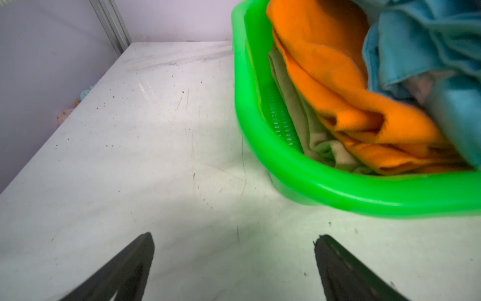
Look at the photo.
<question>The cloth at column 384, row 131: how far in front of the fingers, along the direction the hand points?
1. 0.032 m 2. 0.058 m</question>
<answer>1</answer>
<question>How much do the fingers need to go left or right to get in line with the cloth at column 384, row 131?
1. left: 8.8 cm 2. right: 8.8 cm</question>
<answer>2</answer>
